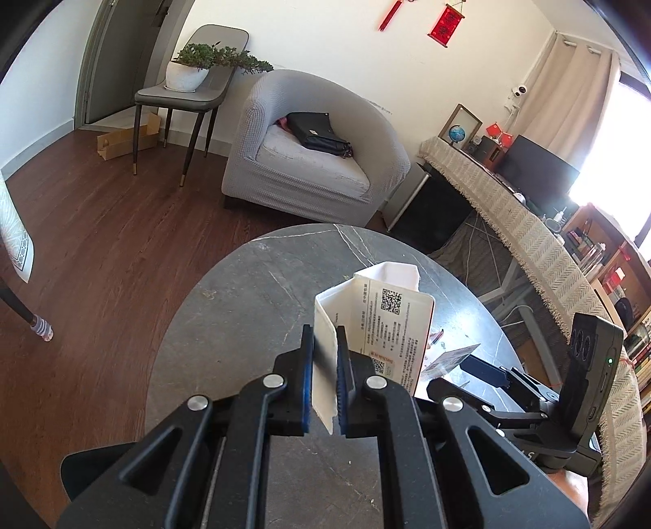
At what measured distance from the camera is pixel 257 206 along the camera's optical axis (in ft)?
3.834

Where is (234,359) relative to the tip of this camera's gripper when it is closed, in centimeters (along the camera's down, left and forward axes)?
(2.4, 5.8, 1.9)

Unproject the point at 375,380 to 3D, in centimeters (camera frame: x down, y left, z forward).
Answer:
(3.7, -1.8, 7.7)

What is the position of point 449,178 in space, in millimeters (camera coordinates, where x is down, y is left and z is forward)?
(-499, -696, 1185)

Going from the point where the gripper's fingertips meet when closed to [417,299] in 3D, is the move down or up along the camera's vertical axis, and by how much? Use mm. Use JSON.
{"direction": "up", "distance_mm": 21}

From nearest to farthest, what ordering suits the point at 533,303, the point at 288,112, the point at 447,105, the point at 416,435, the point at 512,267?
the point at 416,435
the point at 533,303
the point at 512,267
the point at 288,112
the point at 447,105

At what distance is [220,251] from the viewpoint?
877mm

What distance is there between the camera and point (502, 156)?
1.247 metres

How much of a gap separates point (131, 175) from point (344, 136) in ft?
3.685

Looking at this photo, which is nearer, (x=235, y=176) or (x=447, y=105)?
(x=235, y=176)

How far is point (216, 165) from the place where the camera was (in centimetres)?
127.9

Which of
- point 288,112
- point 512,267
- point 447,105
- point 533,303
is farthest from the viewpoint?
point 447,105

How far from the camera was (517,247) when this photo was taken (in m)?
0.755

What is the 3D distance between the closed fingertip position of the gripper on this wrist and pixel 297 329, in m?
0.063

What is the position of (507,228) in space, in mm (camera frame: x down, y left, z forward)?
(-167, -755, 814)

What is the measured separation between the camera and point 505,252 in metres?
1.188

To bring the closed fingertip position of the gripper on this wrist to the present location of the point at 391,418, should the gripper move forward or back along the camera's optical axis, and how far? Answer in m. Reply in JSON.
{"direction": "back", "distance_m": 0.073}

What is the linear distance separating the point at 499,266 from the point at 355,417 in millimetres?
1534

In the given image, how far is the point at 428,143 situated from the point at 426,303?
1650 millimetres

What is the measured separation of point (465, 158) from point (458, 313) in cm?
117.1

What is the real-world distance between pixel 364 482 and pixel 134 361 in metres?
0.649

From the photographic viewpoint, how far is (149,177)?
967 mm

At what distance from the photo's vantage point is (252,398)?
0.066 meters

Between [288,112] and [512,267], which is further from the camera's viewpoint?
[288,112]

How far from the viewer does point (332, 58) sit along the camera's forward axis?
3.326 feet

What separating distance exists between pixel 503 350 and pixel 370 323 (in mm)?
331

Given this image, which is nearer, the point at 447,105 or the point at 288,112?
the point at 288,112
